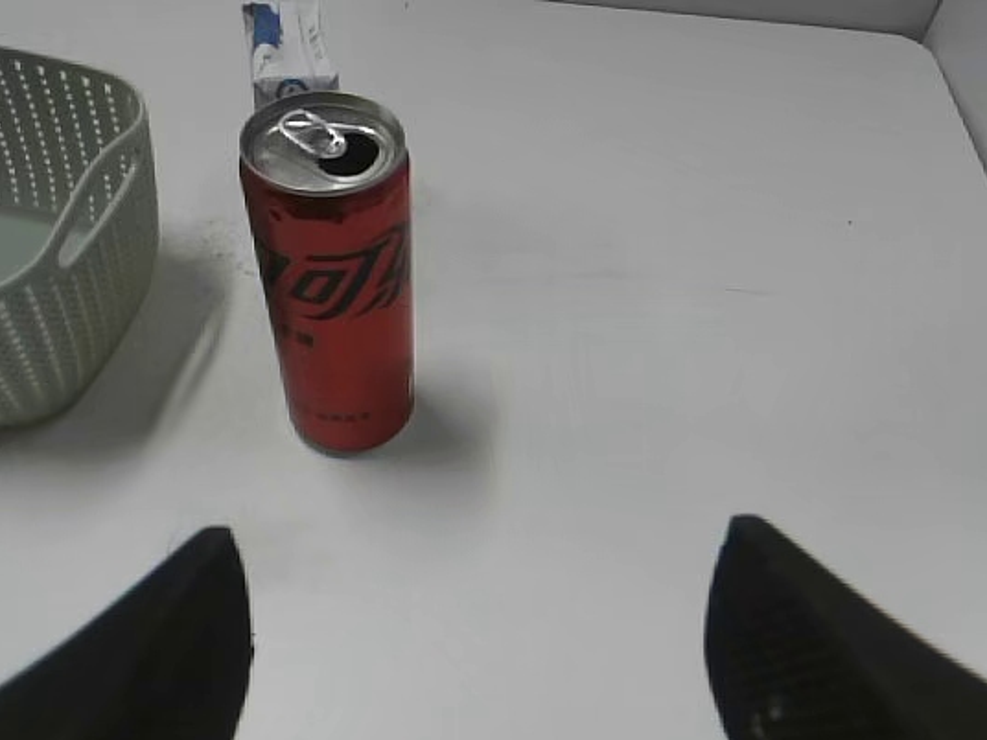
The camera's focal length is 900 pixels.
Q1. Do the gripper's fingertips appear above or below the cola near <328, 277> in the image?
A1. Below.

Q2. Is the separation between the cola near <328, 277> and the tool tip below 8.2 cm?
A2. No.

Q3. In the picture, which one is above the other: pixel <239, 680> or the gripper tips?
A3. The gripper tips.

